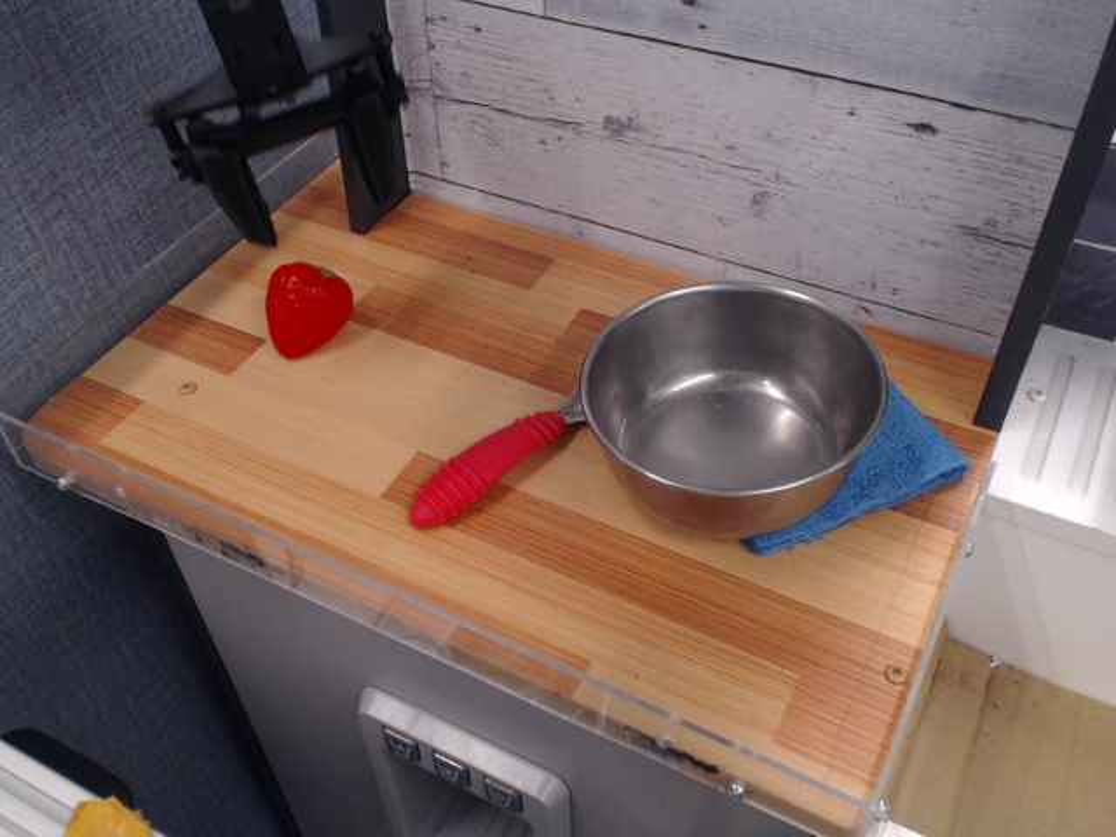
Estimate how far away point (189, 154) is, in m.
0.430
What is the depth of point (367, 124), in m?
0.436
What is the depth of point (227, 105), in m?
0.417
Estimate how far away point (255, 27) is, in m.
0.401
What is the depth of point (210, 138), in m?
0.427
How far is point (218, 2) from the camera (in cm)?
39.1
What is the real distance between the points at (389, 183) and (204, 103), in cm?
8.1
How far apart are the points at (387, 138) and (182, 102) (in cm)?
8.2
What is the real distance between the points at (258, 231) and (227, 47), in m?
0.079
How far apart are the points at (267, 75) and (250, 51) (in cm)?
1.1
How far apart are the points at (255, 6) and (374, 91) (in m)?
0.056
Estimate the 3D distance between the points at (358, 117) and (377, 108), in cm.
0.9
